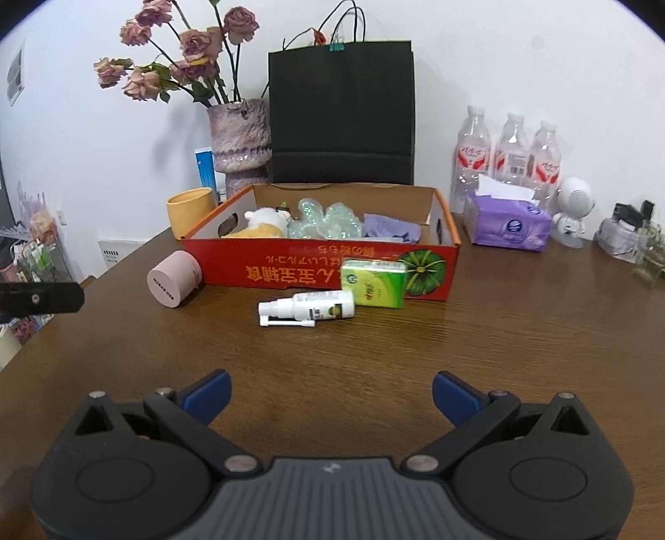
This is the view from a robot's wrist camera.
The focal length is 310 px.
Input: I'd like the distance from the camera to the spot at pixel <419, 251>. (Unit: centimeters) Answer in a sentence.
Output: As far as I can tell, the spot at pixel <419, 251> is 30 centimetres from the camera.
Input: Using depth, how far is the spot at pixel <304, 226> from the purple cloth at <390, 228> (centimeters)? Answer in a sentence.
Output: The estimated distance from the purple cloth at <390, 228> to the spot at pixel <304, 226> is 13 centimetres.
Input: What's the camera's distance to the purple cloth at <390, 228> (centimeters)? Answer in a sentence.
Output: The purple cloth at <390, 228> is at a depth of 46 centimetres.
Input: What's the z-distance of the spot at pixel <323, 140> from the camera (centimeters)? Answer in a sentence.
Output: Relative to the camera, the spot at pixel <323, 140> sits at a depth of 48 centimetres.
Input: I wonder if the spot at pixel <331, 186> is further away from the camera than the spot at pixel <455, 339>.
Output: Yes.
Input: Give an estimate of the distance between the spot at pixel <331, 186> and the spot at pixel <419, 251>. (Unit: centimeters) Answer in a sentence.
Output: The 3D distance between the spot at pixel <331, 186> and the spot at pixel <419, 251> comes to 26 centimetres.
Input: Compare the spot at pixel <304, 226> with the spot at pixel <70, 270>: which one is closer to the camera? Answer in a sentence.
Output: Out of the spot at pixel <304, 226> and the spot at pixel <70, 270>, closest to the camera is the spot at pixel <304, 226>.
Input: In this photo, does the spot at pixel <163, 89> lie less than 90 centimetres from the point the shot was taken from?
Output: Yes.
